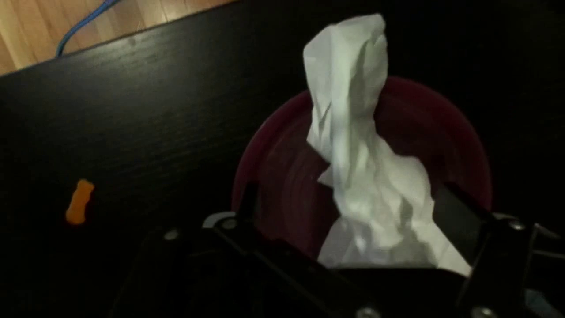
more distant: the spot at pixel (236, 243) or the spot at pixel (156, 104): The spot at pixel (156, 104)
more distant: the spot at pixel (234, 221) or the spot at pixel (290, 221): The spot at pixel (290, 221)
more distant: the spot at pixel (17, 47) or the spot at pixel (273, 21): The spot at pixel (17, 47)
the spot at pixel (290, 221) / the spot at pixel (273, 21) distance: 14.5 centimetres
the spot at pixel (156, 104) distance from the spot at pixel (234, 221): 14.7 centimetres
